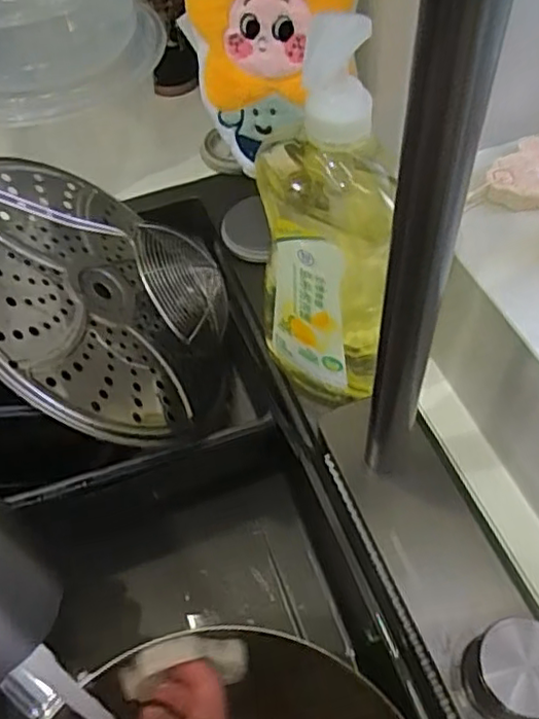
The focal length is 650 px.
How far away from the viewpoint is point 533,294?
415 mm

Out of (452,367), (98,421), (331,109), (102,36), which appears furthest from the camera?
(102,36)

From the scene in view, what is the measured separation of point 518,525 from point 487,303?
0.149 metres

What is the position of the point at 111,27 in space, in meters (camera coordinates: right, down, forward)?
(-0.144, -0.304, 0.581)

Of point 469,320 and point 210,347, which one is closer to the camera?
point 469,320

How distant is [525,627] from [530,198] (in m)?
0.272

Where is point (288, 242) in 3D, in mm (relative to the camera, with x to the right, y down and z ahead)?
(12, -73, 401)

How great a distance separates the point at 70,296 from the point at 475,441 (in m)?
0.325

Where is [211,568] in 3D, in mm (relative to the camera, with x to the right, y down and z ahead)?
(-57, 203, 641)

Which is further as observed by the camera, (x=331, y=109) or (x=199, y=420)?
(x=199, y=420)

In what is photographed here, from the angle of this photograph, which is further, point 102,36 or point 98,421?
point 102,36

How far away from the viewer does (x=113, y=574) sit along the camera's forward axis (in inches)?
25.01

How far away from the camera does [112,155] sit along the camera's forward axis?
673 mm

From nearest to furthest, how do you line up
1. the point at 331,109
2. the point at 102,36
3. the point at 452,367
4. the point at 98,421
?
the point at 331,109, the point at 98,421, the point at 452,367, the point at 102,36

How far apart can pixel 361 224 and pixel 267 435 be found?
0.773 feet

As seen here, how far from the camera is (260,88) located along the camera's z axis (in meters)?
0.445

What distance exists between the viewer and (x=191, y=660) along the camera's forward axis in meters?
0.480

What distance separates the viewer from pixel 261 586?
2.068ft

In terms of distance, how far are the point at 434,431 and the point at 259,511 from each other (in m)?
0.246

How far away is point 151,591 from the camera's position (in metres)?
0.626

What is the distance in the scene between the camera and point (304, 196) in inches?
16.07

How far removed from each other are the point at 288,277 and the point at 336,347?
2.46 inches

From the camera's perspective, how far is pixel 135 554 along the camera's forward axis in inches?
25.50
